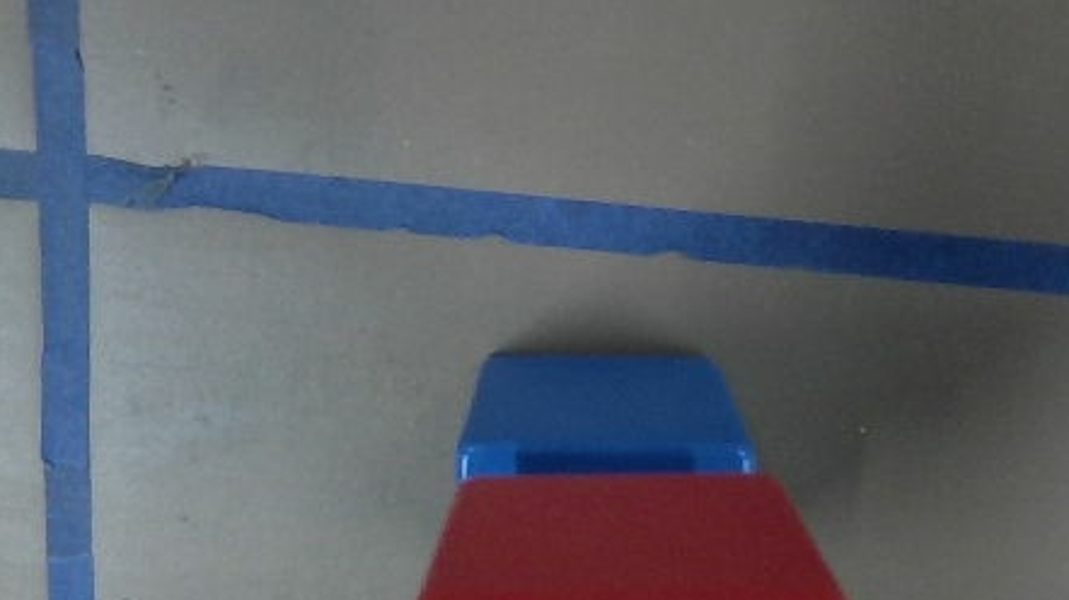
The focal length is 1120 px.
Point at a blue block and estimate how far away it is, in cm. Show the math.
Location: (550, 414)
Endpoints: (468, 418), (737, 411)
Apparent span = sqrt((737 - 468)^2 + (418 - 411)^2) = 269 px
True span ≈ 4.7 cm
Distance from the camera = focal length * true span / apparent span = 1120 * 4.7 / 269 = 19.6 cm
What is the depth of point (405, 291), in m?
0.23
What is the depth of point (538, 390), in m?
0.21
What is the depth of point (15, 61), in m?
0.22
